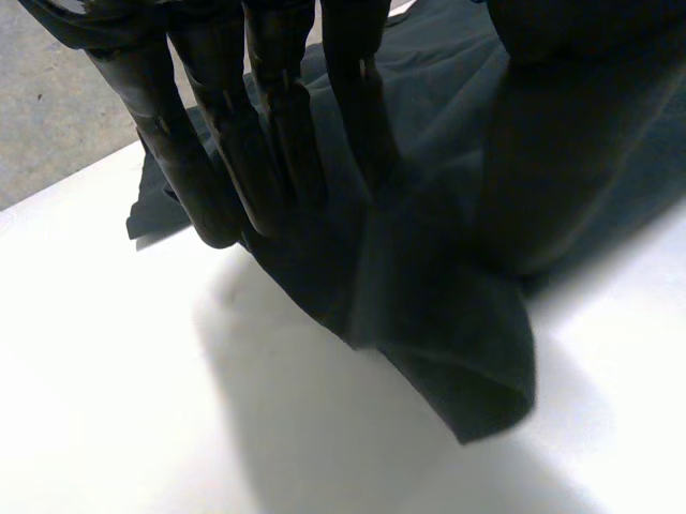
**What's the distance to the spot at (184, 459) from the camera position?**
18.7 cm

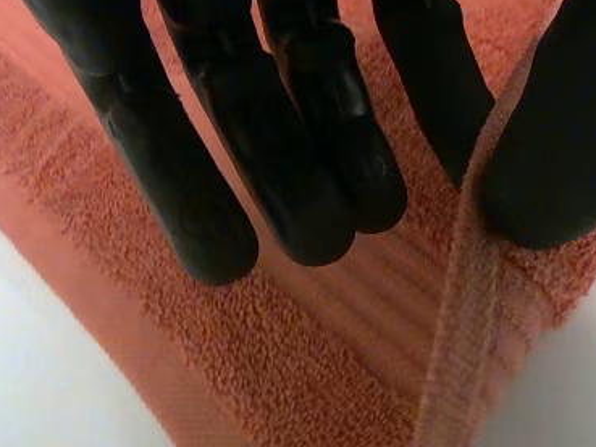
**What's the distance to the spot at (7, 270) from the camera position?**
21.5 cm

